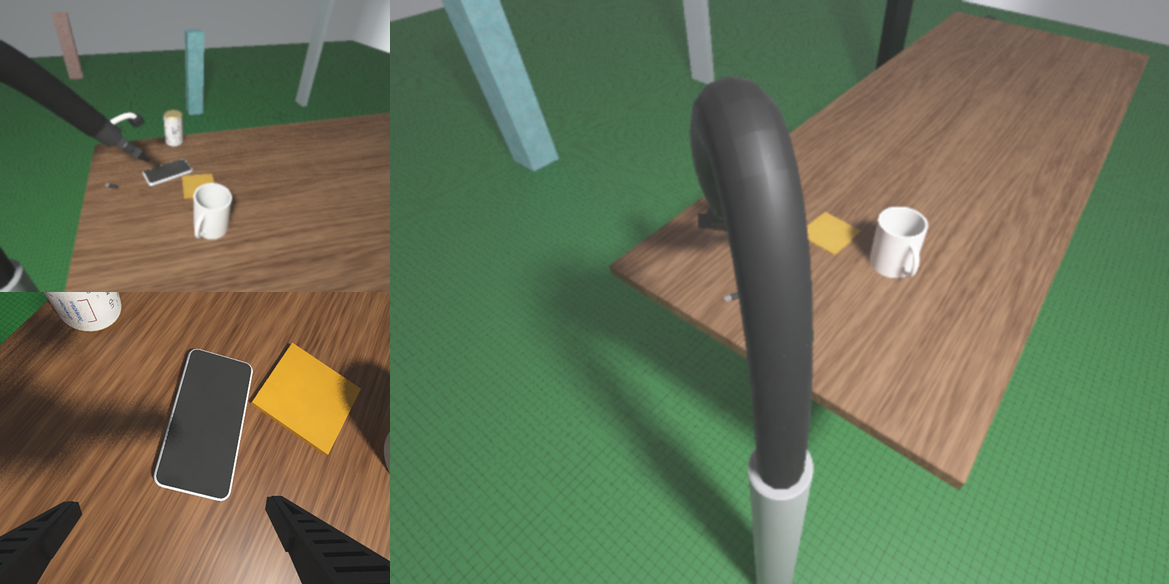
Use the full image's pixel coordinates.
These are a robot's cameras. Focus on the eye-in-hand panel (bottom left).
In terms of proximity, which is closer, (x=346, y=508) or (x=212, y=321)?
(x=346, y=508)

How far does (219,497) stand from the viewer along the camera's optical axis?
179 mm

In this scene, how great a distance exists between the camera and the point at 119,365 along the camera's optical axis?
0.21 metres

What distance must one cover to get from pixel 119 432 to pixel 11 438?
0.09 m

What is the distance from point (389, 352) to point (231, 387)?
0.745ft

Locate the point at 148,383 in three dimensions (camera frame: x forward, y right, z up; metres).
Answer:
(0.205, -0.050, 0.057)

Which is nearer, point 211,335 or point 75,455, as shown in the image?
point 75,455

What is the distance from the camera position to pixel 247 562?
176 mm

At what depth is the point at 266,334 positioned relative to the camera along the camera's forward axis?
238mm

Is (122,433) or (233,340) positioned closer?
(122,433)

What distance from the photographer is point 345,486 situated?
20.4cm

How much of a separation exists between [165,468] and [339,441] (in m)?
0.19

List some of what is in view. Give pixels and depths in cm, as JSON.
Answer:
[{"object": "phone", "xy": [205, 426], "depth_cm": 19.3}, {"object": "tile", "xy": [307, 398], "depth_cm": 21.8}]

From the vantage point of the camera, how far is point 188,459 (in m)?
0.18

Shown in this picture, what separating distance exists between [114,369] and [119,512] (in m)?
0.14

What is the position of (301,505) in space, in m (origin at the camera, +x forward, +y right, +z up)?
(0.194, 0.106, -0.067)

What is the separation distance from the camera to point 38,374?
0.19 m

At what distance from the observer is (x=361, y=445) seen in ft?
0.71
